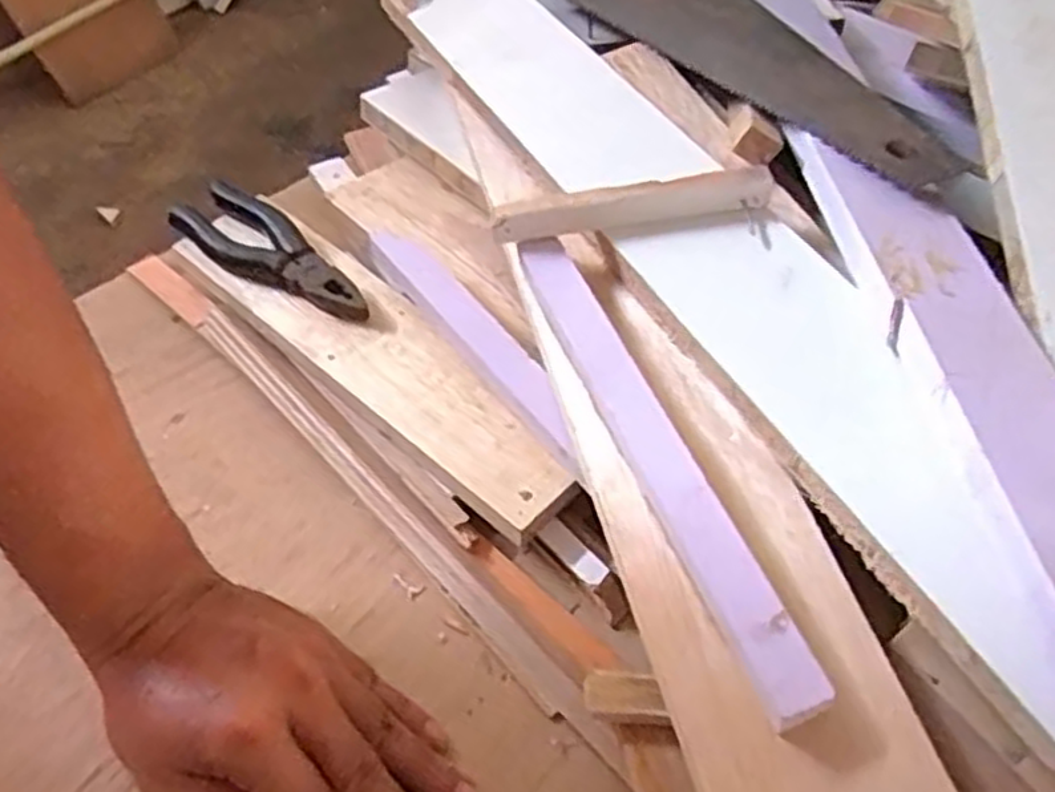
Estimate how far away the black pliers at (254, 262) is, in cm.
52.0
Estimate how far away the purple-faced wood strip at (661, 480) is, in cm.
37.7
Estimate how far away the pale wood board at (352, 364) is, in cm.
49.2
